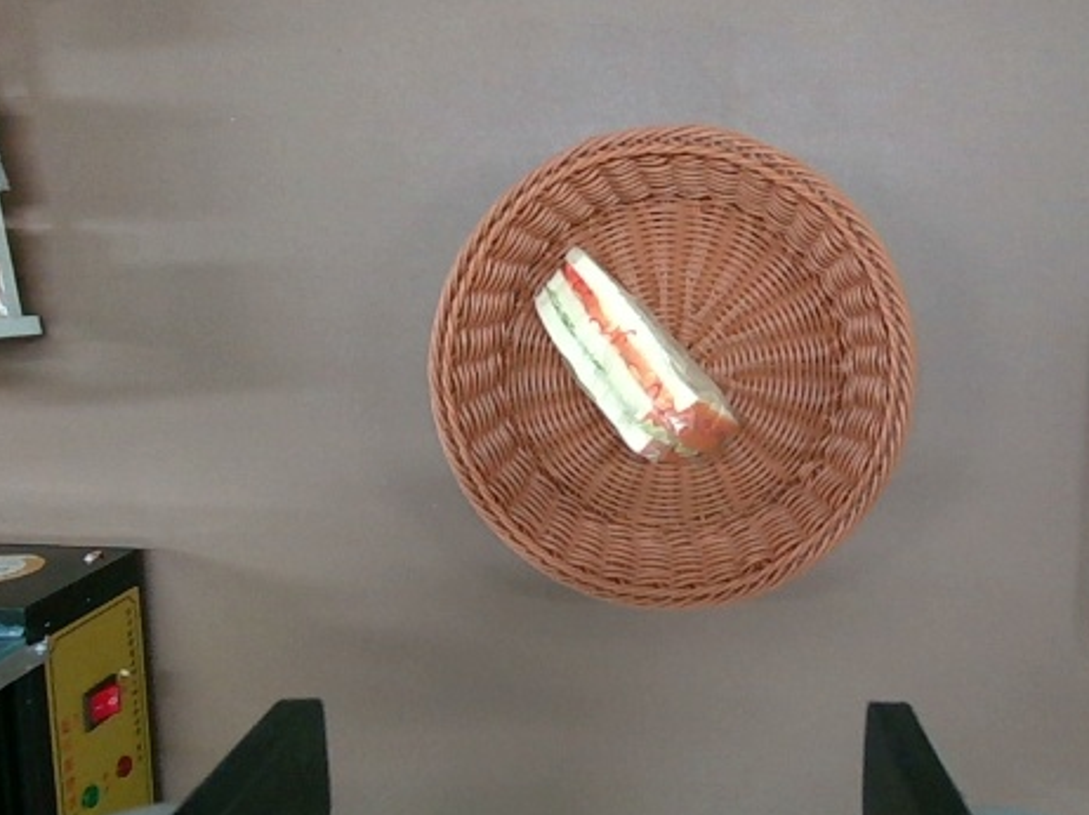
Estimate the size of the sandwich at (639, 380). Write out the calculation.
Physical size ~ 14.7 cm
Opposite edges: (545, 283), (707, 451)
Size in the image = sqrt((707 - 545)**2 + (451 - 283)**2) = 233 px
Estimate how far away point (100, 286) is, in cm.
59.9
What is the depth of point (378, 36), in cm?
57.2
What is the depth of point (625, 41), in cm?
57.2
